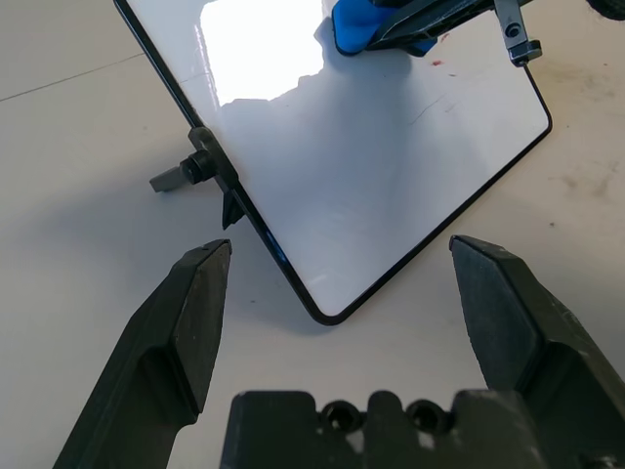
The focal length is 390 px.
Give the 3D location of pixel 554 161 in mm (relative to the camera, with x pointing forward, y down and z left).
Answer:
(172, -34, -108)

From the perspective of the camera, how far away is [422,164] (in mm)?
138

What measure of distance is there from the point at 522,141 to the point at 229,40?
13.6 cm

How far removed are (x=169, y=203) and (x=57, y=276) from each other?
0.045 metres

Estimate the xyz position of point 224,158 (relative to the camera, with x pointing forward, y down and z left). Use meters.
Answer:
(0.097, -0.020, 0.022)

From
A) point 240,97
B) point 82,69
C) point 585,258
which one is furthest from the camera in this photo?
point 82,69

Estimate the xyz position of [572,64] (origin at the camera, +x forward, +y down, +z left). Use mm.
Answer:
(232, -104, -157)

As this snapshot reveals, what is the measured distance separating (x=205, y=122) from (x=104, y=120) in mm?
118

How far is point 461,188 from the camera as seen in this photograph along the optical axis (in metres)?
0.147

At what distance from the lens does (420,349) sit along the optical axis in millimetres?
113

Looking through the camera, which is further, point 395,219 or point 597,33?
point 597,33

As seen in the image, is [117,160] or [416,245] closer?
[416,245]

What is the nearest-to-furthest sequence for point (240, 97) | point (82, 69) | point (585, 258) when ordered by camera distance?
point (240, 97)
point (585, 258)
point (82, 69)

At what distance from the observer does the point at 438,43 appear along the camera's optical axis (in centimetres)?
15.0

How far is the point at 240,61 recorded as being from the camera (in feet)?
0.347

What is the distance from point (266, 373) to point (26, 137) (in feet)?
0.549

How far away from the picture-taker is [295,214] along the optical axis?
0.358 ft

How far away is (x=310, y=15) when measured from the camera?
0.119 m

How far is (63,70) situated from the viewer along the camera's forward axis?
0.218 metres

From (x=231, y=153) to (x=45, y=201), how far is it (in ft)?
0.324

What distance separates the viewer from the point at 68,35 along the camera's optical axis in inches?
9.59

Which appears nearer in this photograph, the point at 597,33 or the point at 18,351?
the point at 18,351

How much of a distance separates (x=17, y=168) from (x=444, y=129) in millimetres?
181
